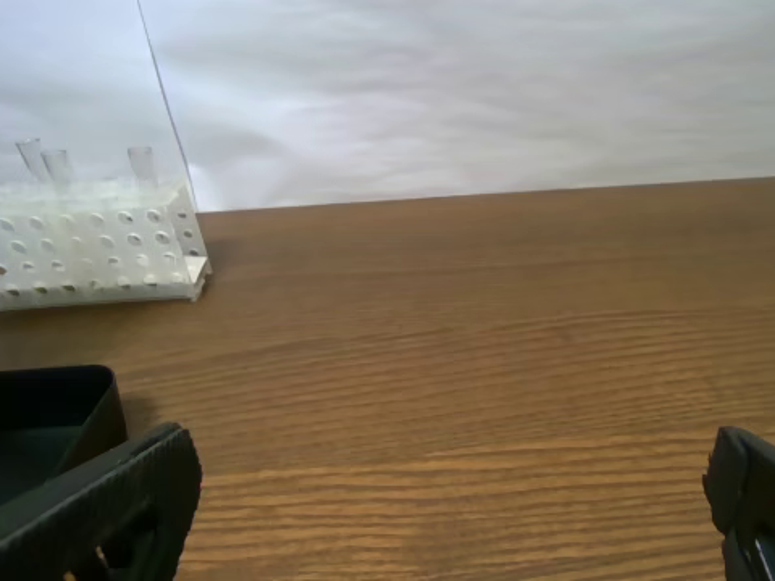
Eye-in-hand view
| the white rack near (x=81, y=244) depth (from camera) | 16.6 inches. |
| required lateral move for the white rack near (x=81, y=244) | Left. |
